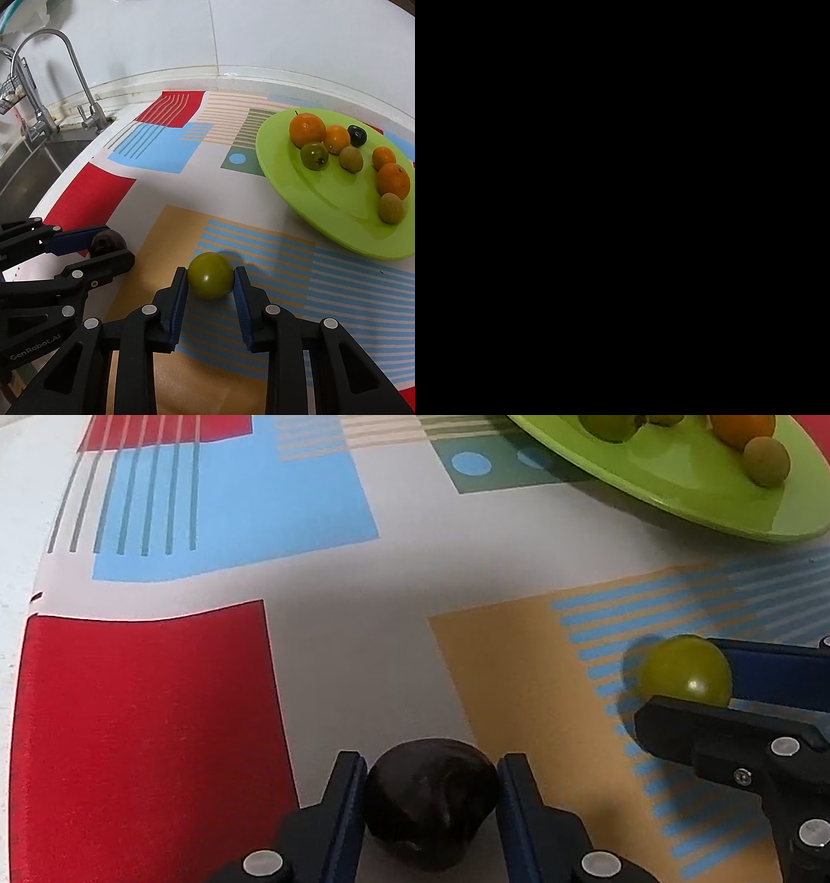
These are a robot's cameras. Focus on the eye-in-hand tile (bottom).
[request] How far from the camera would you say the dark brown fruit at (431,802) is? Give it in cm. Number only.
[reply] 10.0
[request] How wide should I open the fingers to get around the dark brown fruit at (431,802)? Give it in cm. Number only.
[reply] 2.7
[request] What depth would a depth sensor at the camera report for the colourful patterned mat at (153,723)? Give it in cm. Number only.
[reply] 12.8
